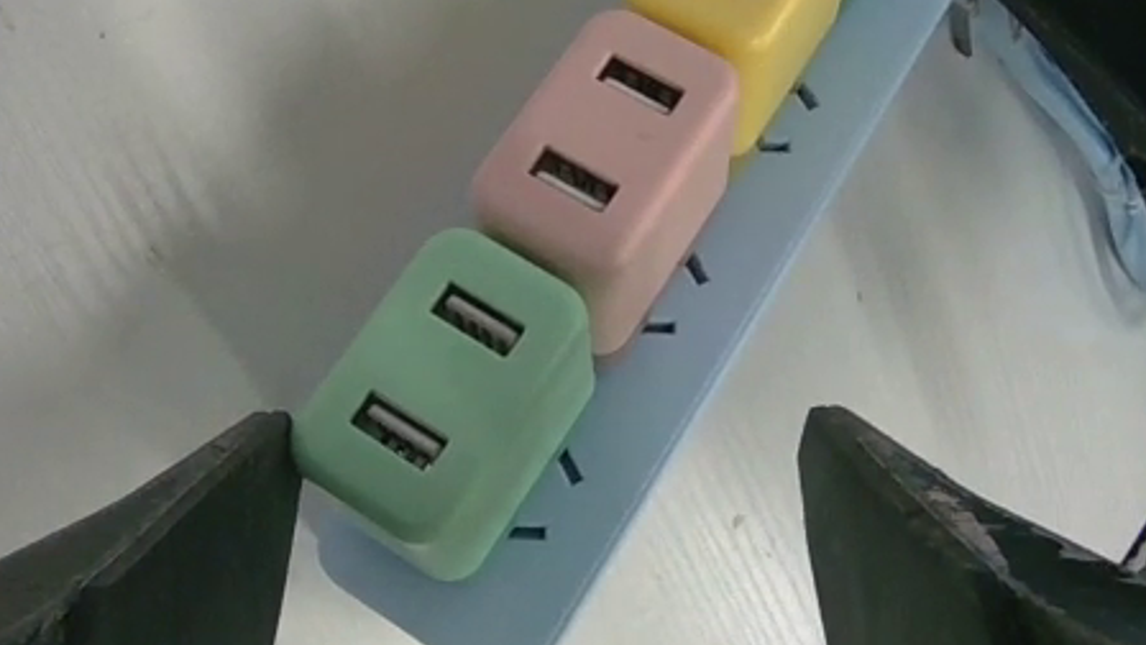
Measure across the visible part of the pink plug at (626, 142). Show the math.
Actual span ≈ 3.8 cm
Edge pixels: (547, 267), (689, 45)
Apparent span = sqrt((689 - 547)^2 + (267 - 45)^2) = 264 px
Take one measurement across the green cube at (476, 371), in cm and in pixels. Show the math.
Actual span ≈ 3.8 cm
Edge pixels: (367, 521), (547, 275)
Apparent span = sqrt((547 - 367)^2 + (521 - 275)^2) = 305 px
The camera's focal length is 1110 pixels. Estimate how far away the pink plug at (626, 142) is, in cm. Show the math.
Depth = focal length * actual span / apparent span = 1110 * 3.8 / 264 = 16.0 cm
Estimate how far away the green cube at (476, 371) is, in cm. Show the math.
Depth = focal length * actual span / apparent span = 1110 * 3.8 / 305 = 13.8 cm
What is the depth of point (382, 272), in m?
0.203
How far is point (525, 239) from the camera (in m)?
0.150
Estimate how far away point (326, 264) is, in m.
0.196
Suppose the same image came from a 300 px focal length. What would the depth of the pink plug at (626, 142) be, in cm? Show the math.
Depth = focal length * actual span / apparent span = 300 * 3.8 / 264 = 4.3 cm
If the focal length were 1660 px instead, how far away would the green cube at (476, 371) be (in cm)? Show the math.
Depth = focal length * actual span / apparent span = 1660 * 3.8 / 305 = 20.7 cm
